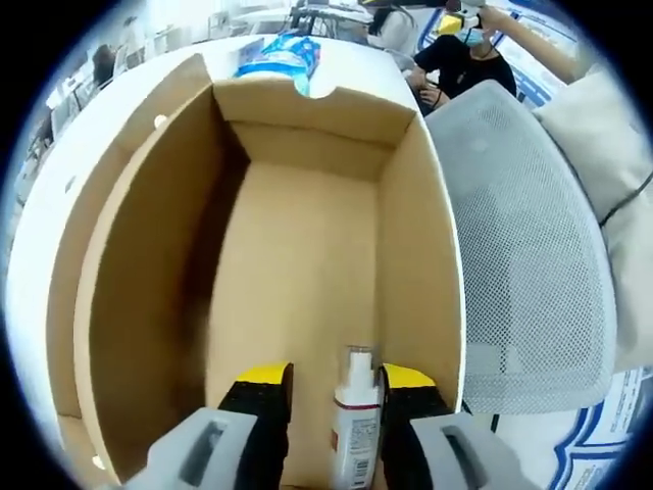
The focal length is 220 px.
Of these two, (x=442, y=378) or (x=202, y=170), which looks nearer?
(x=442, y=378)

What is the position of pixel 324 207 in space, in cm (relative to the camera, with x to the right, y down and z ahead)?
(-1.0, -5.0, 17.8)

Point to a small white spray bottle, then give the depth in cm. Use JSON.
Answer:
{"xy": [357, 419], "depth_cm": 10.7}

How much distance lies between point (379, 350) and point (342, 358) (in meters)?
0.03

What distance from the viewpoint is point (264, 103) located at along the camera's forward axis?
0.373ft

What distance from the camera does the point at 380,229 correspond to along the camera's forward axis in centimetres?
17.7

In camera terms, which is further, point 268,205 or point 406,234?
point 268,205

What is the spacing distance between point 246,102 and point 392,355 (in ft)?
0.67

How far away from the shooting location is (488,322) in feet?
0.61

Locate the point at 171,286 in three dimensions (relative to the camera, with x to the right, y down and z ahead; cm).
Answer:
(-10.7, 1.3, 10.9)

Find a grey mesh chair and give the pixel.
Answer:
(531,245)

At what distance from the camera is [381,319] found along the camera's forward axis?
15.3 cm

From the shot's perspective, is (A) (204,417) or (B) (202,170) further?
(B) (202,170)

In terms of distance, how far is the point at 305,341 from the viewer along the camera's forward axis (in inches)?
5.64

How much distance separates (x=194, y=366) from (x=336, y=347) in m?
0.11

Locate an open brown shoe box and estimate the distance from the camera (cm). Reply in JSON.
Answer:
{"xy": [327, 235], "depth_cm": 17.0}

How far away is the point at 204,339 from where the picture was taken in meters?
0.13

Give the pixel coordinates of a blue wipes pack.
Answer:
[281,56]

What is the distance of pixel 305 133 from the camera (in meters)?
0.14

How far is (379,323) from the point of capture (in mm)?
156

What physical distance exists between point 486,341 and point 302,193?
0.776 feet
